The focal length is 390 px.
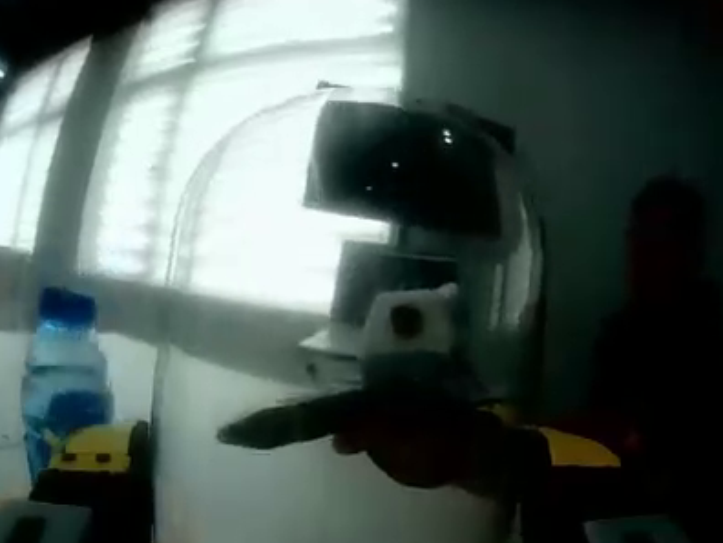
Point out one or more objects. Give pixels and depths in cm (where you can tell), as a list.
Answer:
- clear dome cover (291, 222)
- Mizone bottle (66, 379): 17.7 cm

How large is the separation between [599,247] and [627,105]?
593mm

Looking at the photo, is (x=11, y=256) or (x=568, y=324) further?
(x=11, y=256)

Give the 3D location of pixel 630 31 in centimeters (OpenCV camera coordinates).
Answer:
(119.2, -101.7, 112.4)

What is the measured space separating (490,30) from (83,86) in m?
2.67

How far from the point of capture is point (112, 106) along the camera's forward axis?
1.89 meters

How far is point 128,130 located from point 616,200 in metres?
2.38

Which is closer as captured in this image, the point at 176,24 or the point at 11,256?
the point at 11,256

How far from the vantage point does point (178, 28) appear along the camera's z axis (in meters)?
1.85

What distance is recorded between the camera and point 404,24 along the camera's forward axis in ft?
4.76

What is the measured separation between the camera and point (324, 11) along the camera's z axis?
5.172ft

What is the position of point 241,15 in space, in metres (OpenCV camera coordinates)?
(-0.640, -1.410, 1.718)

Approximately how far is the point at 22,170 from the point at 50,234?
3.024 ft

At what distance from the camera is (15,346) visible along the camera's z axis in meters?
0.65

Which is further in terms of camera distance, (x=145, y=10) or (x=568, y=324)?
(x=145, y=10)

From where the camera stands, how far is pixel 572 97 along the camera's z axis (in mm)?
1189

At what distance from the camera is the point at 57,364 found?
175mm

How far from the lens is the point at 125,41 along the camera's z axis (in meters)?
1.98
